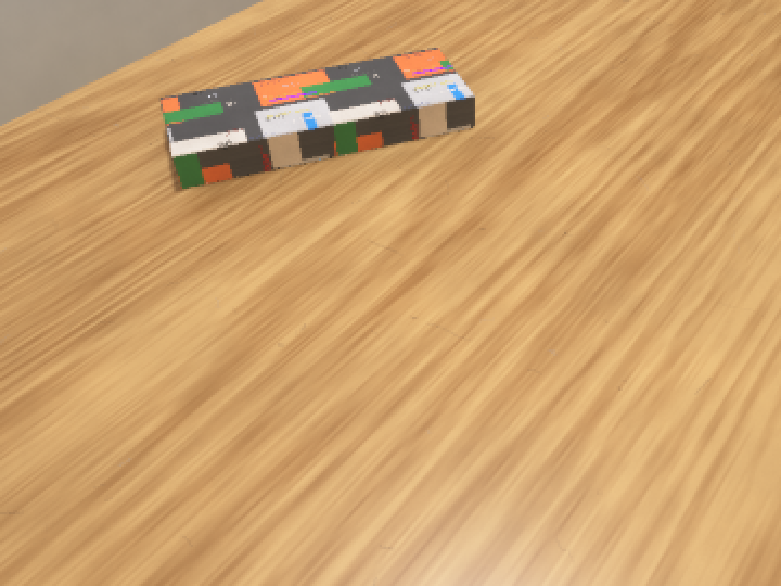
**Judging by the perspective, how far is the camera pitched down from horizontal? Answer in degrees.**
44°

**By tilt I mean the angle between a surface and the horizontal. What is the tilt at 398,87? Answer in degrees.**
0°

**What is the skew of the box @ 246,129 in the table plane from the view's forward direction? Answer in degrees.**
76°

